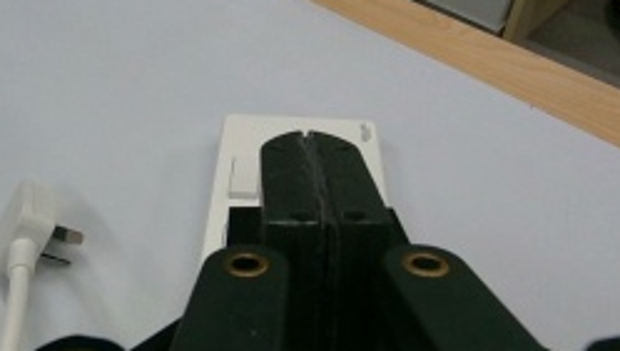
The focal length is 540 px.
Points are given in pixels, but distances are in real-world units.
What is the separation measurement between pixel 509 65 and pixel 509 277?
21.8 cm

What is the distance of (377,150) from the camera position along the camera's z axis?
0.290 metres

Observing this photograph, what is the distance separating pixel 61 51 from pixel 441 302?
382 millimetres

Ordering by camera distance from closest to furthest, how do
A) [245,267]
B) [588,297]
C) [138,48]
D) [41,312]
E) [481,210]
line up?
[245,267]
[41,312]
[588,297]
[481,210]
[138,48]

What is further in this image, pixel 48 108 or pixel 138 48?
pixel 138 48

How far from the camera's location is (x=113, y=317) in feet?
0.778

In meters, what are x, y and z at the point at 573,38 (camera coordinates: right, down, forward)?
(0.736, -0.387, 1.569)

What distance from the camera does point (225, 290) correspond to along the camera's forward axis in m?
0.064

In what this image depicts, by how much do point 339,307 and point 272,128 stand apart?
0.224 metres

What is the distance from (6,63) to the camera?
360 mm

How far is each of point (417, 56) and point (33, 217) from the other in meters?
0.283

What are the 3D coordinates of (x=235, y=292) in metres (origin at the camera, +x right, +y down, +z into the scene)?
(-0.009, 0.014, 0.064)

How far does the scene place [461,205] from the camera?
0.302 metres

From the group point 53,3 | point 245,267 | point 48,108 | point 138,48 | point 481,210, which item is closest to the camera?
point 245,267

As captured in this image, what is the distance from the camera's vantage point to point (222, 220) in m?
0.249

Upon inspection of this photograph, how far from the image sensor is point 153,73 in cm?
36.3

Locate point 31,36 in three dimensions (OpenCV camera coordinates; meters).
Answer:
(-0.211, -0.105, 0.385)

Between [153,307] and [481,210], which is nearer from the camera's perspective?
[153,307]

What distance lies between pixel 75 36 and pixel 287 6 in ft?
0.556

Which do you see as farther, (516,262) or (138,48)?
(138,48)

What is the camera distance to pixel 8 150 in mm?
302

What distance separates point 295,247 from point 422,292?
1.9 cm

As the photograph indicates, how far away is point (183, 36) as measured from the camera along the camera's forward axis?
1.307ft
